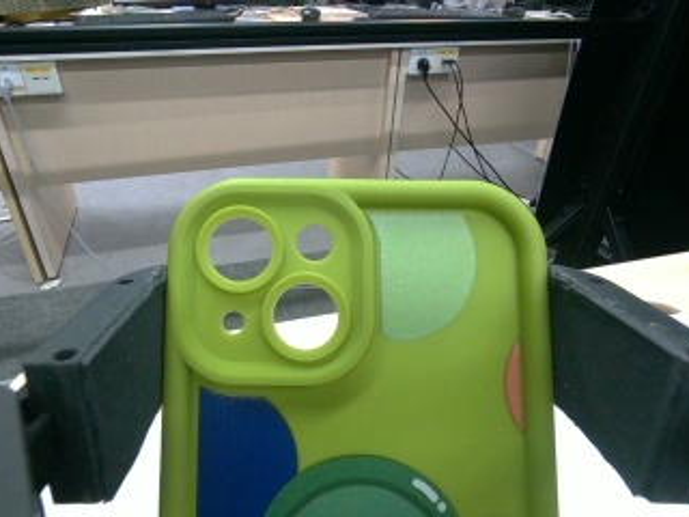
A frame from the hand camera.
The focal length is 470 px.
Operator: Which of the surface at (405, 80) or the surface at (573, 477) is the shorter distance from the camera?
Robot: Should be the surface at (573, 477).
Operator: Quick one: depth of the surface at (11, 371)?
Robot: Looks like 1.1 meters.
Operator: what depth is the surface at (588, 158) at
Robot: Estimated at 1.3 meters.
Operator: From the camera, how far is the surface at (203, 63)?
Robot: Estimated at 1.3 meters.
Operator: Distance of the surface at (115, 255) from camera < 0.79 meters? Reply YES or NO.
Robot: NO.
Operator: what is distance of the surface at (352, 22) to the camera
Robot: That's 1.1 meters.
